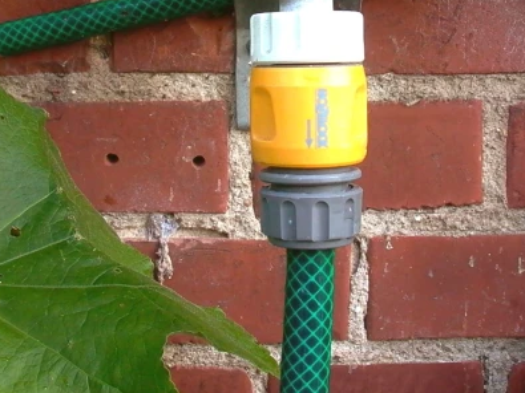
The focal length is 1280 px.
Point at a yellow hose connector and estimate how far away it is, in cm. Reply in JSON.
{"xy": [309, 116], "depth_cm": 43.9}
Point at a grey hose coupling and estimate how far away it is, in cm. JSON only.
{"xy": [310, 207], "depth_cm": 44.1}
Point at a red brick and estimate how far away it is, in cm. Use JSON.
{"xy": [492, 284], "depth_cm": 60.6}
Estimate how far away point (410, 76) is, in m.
0.604
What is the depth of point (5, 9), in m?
0.598
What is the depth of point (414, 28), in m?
0.600
